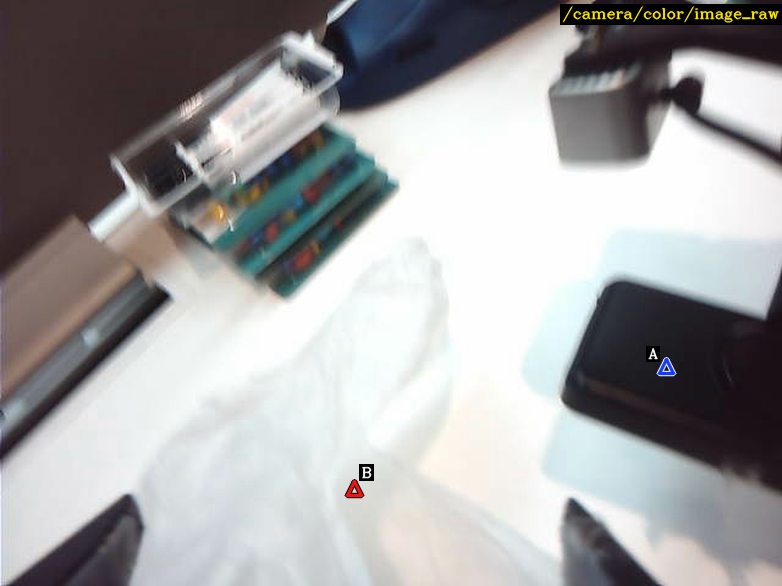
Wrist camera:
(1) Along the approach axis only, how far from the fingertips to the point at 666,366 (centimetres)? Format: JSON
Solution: {"answer_cm": 8.3}
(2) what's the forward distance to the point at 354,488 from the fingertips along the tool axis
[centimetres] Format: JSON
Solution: {"answer_cm": 14.4}
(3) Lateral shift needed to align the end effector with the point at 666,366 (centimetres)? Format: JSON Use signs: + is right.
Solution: {"right_cm": 9.4}
